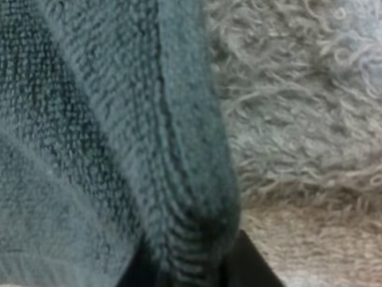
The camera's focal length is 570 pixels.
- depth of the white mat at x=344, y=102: 5.1 in.
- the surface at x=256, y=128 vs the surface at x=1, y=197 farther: The surface at x=1, y=197.
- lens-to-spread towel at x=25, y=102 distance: 5.6 in.
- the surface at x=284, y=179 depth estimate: 5.5 in.
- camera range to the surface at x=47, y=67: 5.4 in.
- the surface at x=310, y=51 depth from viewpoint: 5.1 in.
